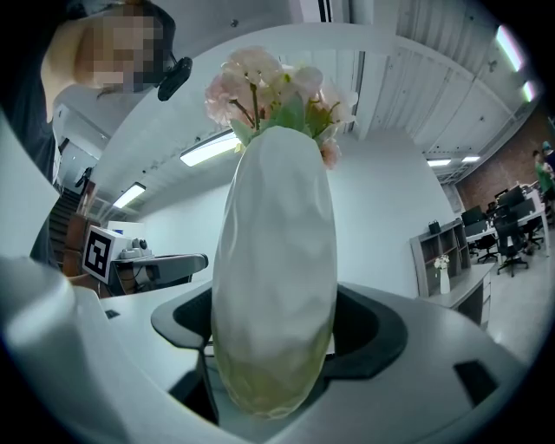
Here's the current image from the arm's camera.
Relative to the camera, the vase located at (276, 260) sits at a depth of 6.8 cm.
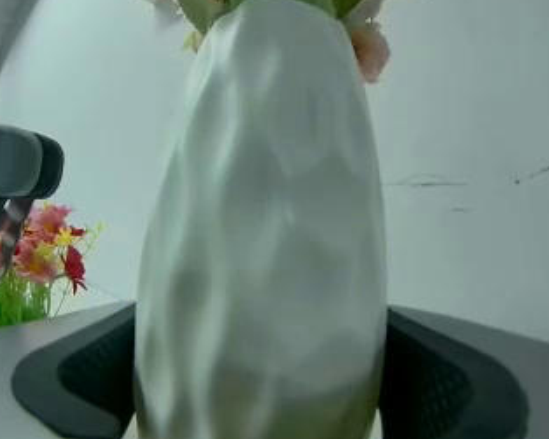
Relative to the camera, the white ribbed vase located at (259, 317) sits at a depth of 5.4 cm.
